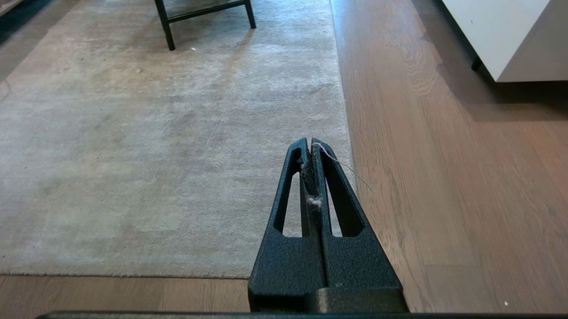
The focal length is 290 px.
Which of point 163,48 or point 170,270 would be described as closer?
point 170,270

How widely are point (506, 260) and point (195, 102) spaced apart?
1.078 meters

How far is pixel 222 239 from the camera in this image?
2.487 feet

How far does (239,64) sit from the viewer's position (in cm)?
121.1

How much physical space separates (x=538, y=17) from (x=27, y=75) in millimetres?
1863

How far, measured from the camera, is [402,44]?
1.265m

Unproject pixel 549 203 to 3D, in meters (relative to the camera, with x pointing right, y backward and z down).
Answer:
(0.742, -0.786, 0.105)

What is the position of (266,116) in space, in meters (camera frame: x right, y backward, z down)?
(-0.064, -1.022, -0.176)

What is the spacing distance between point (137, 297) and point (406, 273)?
0.657 meters

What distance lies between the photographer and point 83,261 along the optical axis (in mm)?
738

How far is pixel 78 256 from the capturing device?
74.7cm

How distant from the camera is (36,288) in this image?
27.85 inches

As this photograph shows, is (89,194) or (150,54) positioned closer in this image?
(89,194)

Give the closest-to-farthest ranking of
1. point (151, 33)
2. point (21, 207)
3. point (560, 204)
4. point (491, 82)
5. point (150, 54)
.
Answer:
point (560, 204) → point (21, 207) → point (491, 82) → point (150, 54) → point (151, 33)

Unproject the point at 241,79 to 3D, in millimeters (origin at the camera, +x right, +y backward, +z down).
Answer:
(-173, -1151, -348)

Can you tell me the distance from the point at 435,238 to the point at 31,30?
2.046 metres

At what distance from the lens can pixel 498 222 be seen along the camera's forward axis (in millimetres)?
759

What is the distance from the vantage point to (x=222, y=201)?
826mm

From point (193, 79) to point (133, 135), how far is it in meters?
0.344

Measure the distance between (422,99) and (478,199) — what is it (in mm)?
428

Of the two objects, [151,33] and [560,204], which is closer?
[560,204]

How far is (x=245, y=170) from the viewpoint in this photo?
2.905 feet

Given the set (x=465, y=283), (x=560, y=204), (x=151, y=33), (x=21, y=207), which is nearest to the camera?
(x=465, y=283)
